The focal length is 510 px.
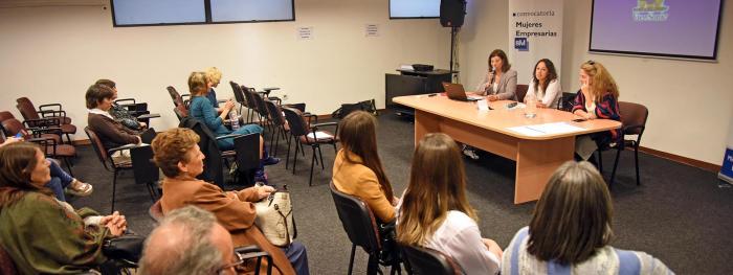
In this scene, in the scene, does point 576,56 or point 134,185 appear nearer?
point 134,185

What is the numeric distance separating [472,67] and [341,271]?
5.74 meters

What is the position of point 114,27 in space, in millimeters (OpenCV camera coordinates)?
(-3208, -1400, 6441)

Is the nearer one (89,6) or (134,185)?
(134,185)

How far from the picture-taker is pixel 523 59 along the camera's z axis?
6.56m

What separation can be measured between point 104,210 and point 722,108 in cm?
556

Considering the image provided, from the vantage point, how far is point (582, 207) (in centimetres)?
137

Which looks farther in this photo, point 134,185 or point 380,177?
point 134,185

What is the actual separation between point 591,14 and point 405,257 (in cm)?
488

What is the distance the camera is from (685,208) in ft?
12.6

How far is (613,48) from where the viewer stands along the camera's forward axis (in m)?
5.61

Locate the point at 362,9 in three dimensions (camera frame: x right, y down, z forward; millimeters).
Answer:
(-55, -1932, 7648)

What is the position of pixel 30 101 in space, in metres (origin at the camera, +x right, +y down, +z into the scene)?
(-3.95, -0.42, 5.96)

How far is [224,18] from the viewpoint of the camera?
6.96m

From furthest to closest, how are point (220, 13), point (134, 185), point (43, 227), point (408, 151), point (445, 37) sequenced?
point (445, 37) → point (220, 13) → point (408, 151) → point (134, 185) → point (43, 227)

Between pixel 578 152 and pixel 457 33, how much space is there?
180 inches

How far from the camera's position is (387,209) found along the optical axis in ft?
7.75

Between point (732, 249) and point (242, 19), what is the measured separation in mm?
6051

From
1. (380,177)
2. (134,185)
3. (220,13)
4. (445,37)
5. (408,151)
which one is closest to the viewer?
(380,177)

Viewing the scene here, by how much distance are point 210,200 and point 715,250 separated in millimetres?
3056

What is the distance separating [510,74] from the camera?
5273 millimetres

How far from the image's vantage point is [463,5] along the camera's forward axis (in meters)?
7.38

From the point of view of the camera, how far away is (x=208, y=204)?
2164 mm
